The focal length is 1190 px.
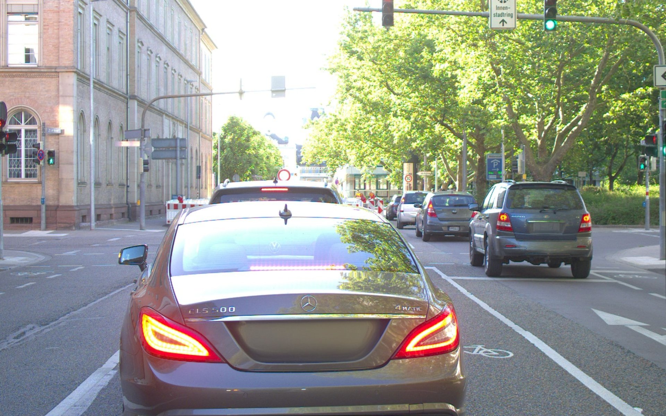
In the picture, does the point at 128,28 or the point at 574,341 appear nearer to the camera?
the point at 574,341

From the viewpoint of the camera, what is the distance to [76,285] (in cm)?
1933

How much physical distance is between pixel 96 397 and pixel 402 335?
380cm

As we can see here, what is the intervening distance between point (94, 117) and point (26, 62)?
3.57 metres

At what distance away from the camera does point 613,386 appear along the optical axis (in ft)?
31.4

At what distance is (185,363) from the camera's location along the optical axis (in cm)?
569

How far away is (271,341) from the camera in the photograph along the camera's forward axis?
225 inches

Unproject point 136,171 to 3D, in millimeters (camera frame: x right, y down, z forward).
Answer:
(-9187, -1511, 56080)

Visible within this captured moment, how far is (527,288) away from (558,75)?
29856 millimetres

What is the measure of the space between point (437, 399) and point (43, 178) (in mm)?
40530

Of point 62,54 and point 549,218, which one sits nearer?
point 549,218

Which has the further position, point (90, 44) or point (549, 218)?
point (90, 44)

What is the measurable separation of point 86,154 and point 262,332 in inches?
1568

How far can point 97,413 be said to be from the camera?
8.25 meters

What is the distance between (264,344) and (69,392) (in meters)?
3.87

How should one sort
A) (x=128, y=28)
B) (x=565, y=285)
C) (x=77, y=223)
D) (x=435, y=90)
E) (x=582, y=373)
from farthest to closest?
(x=435, y=90) > (x=128, y=28) > (x=77, y=223) > (x=565, y=285) > (x=582, y=373)

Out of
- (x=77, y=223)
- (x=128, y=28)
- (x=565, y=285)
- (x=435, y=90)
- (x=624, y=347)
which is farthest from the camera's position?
(x=435, y=90)

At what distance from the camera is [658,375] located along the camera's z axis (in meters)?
10.0

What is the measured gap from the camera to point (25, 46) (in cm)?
4484

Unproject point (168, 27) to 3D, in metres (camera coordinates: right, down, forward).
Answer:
(-8.98, -9.71, 65.72)

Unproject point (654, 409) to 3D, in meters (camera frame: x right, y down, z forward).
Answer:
(2.28, 1.44, 8.36)

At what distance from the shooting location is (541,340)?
12.2m

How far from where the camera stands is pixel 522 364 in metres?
10.6
